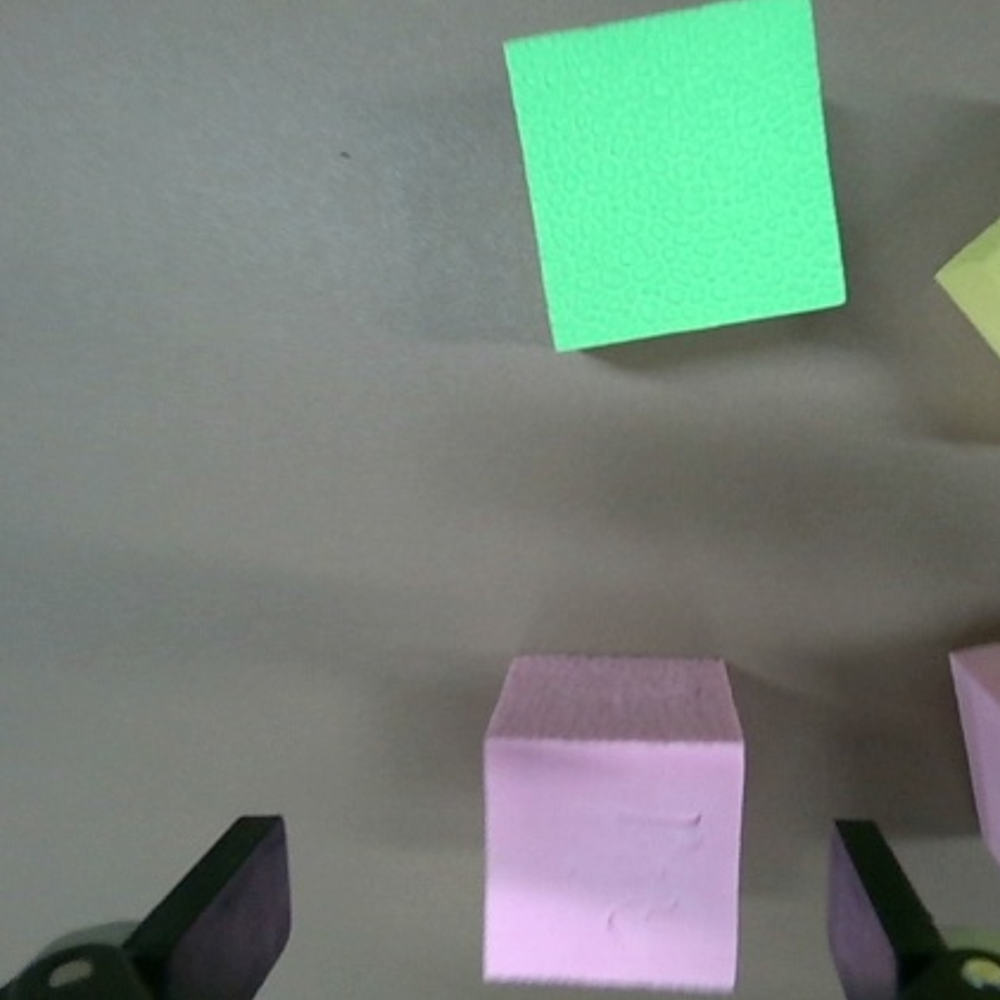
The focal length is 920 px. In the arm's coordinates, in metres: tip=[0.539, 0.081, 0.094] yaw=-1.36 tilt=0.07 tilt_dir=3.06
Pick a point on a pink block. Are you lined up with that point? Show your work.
Pink block: at (614, 825)
Where the gripper would land: (573, 769)
Error right in the image: about 0.009 m
Error up in the image: about -0.014 m
Image right, in the arm's axes = (cos(yaw), sin(yaw)) = (cos(-1.36), sin(-1.36)) = (0.209, -0.978)
Image up, in the arm's axes = (-sin(yaw), cos(yaw)) = (0.978, 0.209)
Move = error right * image right + error up * image up = 0.009 * (0.209, -0.978) + (-0.014) * (0.978, 0.209) = (-0.012, -0.012) m
New position = tip + move = (0.539, 0.081) + (-0.012, -0.012) = (0.527, 0.069) m
Distance to move = sqrt((-0.012)^2 + (-0.012)^2) = 0.017 m
Lined up (within 0.02 m)? 0.017 < 0.02, so yes
